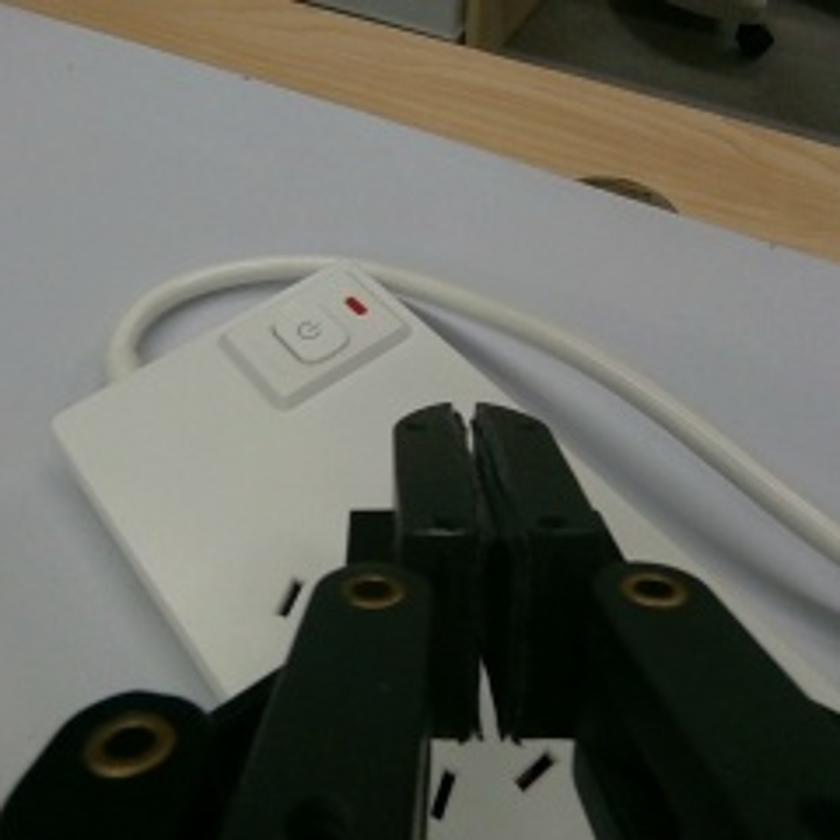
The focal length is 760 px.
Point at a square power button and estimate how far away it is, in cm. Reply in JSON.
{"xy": [330, 323], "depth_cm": 18.2}
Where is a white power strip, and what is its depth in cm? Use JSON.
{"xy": [225, 446], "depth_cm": 16.5}
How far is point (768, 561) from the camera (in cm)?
17.5
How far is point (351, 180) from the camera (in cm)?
26.0
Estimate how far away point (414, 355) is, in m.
0.18
